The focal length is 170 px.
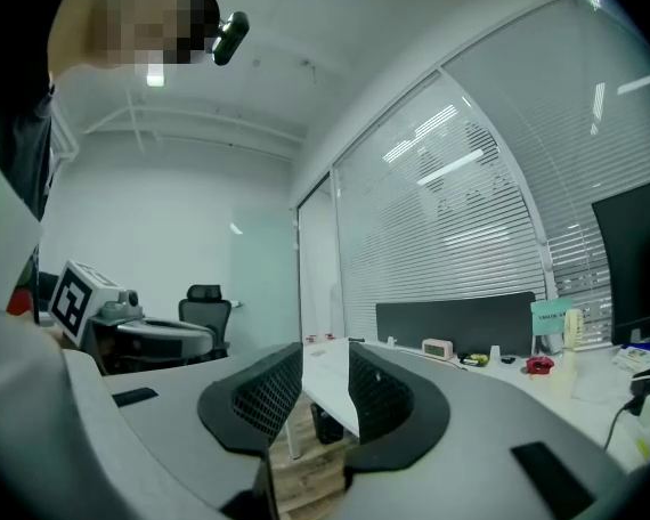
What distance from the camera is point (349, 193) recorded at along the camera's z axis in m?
1.444

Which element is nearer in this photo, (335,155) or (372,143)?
(372,143)

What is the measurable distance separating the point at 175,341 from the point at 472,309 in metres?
0.875

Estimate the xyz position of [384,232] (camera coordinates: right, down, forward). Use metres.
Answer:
(0.397, -0.185, 1.099)

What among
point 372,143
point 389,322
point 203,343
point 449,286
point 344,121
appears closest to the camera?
point 203,343

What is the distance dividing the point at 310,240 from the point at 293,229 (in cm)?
38.6

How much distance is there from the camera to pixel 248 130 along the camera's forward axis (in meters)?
2.171

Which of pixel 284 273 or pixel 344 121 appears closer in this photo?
pixel 344 121

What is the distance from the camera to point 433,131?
2.576 feet

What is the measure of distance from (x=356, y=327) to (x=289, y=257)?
1386 millimetres

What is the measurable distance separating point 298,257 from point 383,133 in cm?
173.9

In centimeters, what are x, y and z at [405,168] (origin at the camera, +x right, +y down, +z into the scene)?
(51.7, -58.9, 97.3)

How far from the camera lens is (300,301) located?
2.210 meters

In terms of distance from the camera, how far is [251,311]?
1.959 m

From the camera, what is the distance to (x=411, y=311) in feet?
2.668

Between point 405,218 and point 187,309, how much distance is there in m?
1.953

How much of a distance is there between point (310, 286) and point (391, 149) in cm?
168.1

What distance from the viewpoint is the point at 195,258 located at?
5.860ft

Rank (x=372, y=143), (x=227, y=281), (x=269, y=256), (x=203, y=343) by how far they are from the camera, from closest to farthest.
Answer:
(x=203, y=343)
(x=372, y=143)
(x=227, y=281)
(x=269, y=256)

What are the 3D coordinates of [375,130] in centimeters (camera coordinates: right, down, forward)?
(42.0, -106.1, 118.9)

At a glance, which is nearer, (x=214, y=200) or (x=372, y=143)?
(x=372, y=143)

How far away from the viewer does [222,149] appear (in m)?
2.183

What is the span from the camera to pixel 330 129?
68.16 inches
